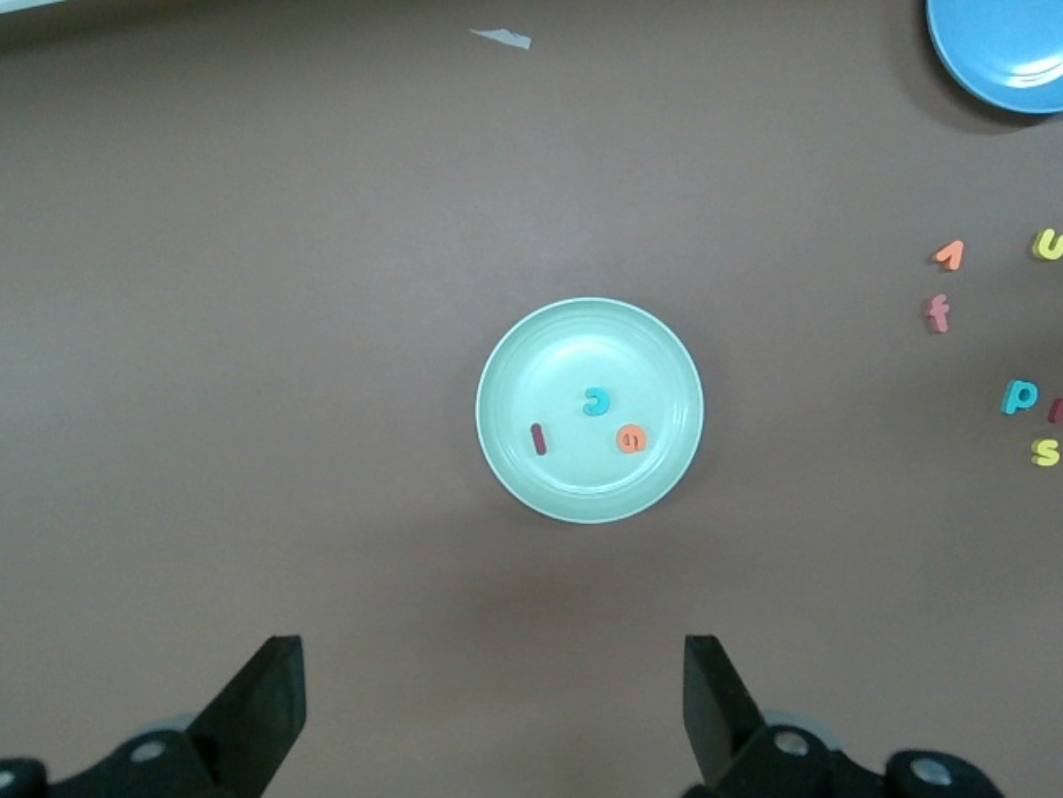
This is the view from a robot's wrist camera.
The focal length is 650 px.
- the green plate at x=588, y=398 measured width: 19.6 centimeters
